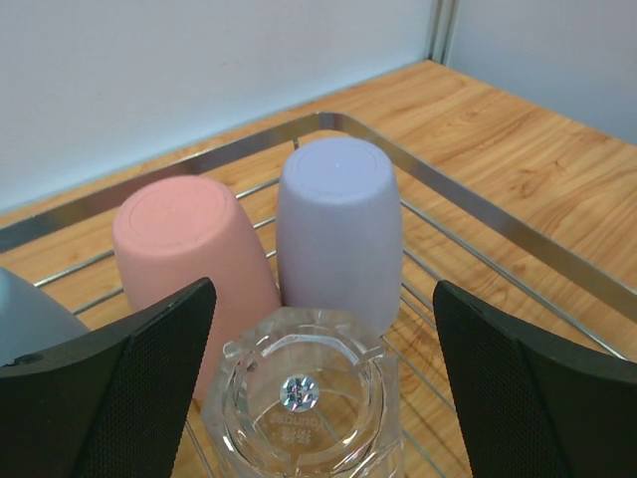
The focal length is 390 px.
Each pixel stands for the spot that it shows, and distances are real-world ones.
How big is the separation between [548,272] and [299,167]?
0.236 meters

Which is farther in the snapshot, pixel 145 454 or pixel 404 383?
pixel 404 383

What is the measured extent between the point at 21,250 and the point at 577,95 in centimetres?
65.0

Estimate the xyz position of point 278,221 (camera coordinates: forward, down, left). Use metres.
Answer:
(0.191, -0.010, 0.023)

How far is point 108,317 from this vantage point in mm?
282

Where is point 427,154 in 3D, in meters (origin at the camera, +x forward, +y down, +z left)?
(0.422, -0.095, -0.111)

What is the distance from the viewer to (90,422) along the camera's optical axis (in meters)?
0.073

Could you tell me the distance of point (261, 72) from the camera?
47.8cm

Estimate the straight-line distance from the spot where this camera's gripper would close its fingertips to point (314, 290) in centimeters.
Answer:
5.0

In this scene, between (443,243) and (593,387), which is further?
(443,243)

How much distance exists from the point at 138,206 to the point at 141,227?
0.013 metres

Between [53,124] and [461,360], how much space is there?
423mm

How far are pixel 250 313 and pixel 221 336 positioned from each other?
1.6 centimetres

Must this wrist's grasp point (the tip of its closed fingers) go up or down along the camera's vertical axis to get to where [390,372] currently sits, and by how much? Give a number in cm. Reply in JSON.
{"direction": "down", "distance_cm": 2.4}

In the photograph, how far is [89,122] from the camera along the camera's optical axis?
1.278 feet

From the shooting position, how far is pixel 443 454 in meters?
0.216

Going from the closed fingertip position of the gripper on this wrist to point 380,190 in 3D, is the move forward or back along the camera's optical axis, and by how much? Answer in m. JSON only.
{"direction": "forward", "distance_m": 0.022}

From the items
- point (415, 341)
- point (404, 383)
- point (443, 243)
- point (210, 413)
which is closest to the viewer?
point (210, 413)

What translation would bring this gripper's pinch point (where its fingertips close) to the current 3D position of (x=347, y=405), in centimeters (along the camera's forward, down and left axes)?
(-2.3, 3.3, -0.9)

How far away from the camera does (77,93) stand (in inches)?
14.51

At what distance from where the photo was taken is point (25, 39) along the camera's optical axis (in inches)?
12.77

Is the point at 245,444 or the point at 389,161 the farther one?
the point at 389,161

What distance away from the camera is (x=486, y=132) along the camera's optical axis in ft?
1.486

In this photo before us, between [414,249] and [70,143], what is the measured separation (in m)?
0.356

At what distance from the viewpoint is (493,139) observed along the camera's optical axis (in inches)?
17.42

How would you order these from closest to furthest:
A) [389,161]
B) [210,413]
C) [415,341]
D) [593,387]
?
[593,387], [210,413], [389,161], [415,341]

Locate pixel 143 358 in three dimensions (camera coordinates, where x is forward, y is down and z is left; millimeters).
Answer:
(94, 29, 44)
